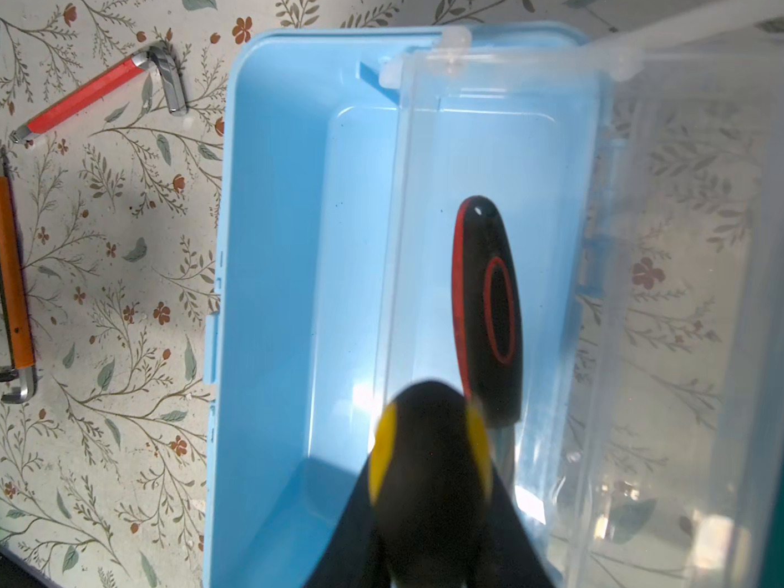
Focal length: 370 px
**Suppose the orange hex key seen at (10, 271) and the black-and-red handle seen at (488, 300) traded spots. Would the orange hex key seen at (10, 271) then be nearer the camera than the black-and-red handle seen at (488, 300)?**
yes

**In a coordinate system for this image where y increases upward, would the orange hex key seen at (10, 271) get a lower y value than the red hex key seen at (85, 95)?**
yes

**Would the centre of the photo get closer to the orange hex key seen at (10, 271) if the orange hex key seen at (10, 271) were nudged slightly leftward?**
no

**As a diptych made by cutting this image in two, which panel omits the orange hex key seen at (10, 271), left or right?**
right

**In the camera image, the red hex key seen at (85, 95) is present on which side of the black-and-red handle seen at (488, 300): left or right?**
left

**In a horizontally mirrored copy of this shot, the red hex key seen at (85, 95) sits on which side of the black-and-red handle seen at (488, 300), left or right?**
right

